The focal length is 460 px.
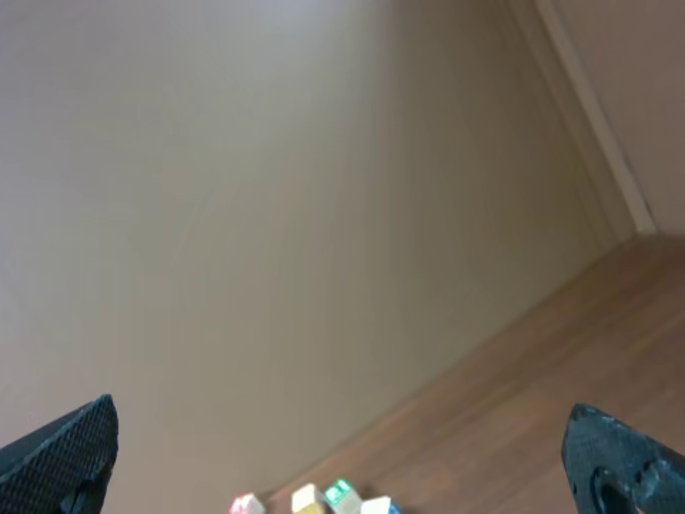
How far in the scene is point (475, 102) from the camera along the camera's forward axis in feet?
2.11

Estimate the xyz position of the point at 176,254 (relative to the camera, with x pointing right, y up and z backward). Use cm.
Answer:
(-21.0, 0.3, -58.4)

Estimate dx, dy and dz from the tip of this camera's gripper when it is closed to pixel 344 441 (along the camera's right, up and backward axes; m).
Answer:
(0.004, -0.227, -0.560)

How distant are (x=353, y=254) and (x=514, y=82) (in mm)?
334

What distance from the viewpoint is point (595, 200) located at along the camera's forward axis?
0.70 meters

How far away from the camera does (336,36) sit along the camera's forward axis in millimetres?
597

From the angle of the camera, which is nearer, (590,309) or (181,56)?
(181,56)

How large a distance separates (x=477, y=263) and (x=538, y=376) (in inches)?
7.14

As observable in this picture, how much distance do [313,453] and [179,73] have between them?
0.53 meters

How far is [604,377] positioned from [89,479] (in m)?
0.53

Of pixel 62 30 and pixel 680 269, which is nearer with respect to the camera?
pixel 62 30

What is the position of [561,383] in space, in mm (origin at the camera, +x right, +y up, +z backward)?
(246, -142, -519)

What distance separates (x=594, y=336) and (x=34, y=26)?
2.480 ft

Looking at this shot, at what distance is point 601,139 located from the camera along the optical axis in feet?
2.21

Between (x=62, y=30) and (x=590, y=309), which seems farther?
(x=590, y=309)

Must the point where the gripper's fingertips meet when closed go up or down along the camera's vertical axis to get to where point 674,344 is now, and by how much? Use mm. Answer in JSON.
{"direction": "down", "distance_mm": 57}

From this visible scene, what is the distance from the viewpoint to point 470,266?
667mm

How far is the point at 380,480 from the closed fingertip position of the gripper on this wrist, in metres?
0.51

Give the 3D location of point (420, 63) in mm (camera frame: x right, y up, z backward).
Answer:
(105, 261, -622)

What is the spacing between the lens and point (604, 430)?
0.266 ft

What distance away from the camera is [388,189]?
631mm

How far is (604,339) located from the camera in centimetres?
54.6

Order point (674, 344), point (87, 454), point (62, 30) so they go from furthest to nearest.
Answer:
1. point (62, 30)
2. point (674, 344)
3. point (87, 454)

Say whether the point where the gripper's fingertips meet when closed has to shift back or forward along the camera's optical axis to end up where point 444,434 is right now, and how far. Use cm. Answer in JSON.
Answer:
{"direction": "forward", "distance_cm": 45.6}

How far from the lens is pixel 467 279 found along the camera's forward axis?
0.67 m

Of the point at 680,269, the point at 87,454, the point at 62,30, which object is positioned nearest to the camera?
the point at 87,454

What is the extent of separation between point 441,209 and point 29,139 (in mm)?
524
